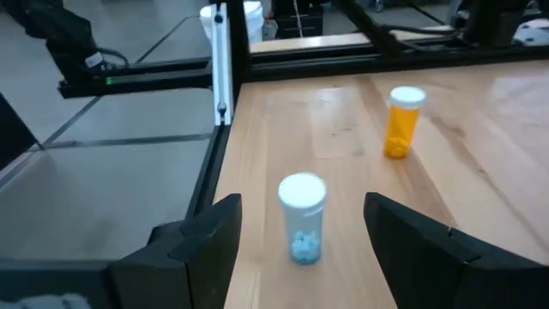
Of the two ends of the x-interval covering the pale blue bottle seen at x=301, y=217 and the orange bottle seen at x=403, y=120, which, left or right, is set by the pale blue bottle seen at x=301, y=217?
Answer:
left
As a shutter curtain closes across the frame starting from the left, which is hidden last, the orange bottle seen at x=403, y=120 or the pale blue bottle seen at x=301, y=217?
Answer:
the orange bottle
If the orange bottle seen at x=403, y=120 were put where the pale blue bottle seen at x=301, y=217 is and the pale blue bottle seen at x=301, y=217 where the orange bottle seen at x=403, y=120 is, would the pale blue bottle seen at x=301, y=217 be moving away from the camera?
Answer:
yes
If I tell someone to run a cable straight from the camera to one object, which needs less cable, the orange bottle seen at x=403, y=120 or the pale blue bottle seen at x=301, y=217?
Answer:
the pale blue bottle
